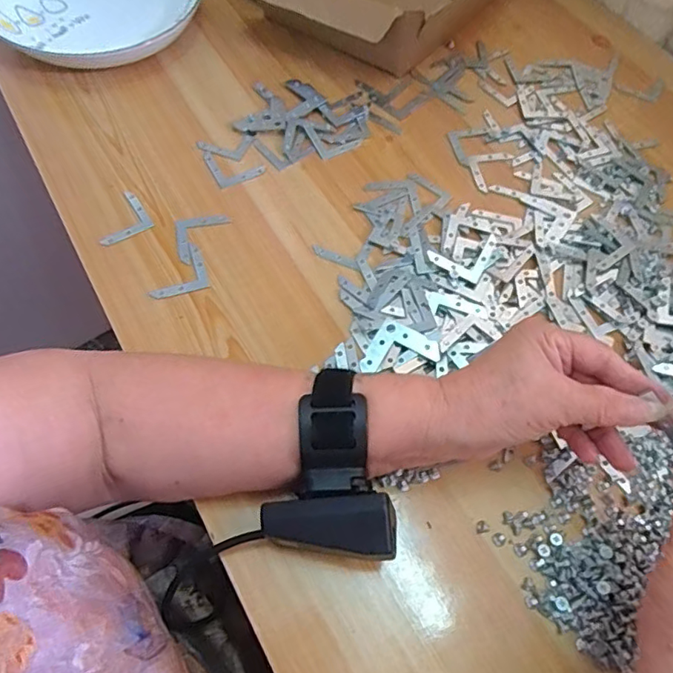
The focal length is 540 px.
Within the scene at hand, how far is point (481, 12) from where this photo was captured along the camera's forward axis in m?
0.594

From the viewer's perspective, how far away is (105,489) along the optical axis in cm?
30.4

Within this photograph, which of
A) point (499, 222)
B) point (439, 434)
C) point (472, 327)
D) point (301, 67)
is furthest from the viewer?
point (301, 67)

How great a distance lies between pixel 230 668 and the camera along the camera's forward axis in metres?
0.388

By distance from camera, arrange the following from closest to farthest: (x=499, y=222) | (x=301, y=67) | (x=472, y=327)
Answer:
(x=472, y=327) < (x=499, y=222) < (x=301, y=67)

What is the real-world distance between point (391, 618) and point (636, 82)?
550 millimetres

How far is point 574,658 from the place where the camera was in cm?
29.3

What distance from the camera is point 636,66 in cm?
56.3

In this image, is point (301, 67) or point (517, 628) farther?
point (301, 67)

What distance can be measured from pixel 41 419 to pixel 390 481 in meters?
0.194

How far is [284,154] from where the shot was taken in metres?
0.473

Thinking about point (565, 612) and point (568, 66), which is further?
point (568, 66)

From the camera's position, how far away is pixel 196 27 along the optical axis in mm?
534

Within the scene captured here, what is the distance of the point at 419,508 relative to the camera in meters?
0.327

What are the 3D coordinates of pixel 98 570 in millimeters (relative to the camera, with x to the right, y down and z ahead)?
(-92, 90, 210)

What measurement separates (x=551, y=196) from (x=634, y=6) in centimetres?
30.7

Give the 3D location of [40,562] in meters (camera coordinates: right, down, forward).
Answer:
(-0.104, 0.080, 0.192)

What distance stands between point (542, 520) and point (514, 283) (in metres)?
0.171

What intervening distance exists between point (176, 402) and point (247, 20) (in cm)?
45.6

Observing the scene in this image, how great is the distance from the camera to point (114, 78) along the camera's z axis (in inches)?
19.81

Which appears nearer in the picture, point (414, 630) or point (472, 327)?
point (414, 630)

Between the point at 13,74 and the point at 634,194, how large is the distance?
549 mm

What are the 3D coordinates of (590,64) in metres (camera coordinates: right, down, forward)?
(0.260, -0.278, 0.558)
